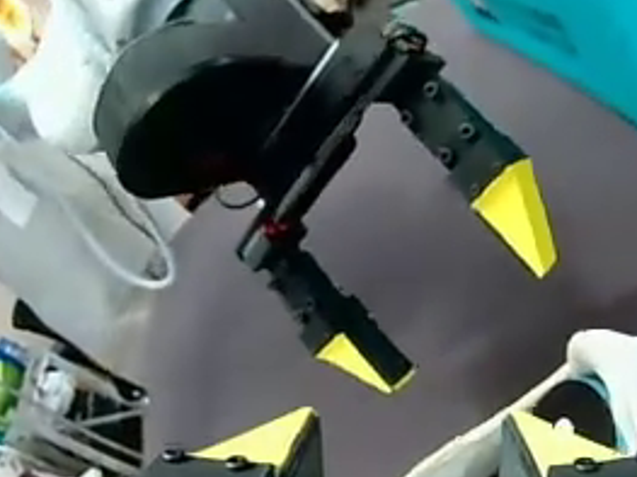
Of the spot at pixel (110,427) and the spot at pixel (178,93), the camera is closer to the spot at pixel (178,93).
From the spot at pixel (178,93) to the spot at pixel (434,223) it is 30.7cm.
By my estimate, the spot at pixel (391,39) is 17.3cm from the camera.
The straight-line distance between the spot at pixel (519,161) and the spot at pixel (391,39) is 6.3cm.
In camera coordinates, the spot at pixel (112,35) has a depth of 22.7cm.
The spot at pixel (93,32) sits 24.4cm from the camera.
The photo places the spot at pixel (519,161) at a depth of 15.9cm.
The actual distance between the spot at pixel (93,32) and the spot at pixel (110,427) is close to 219.2cm.
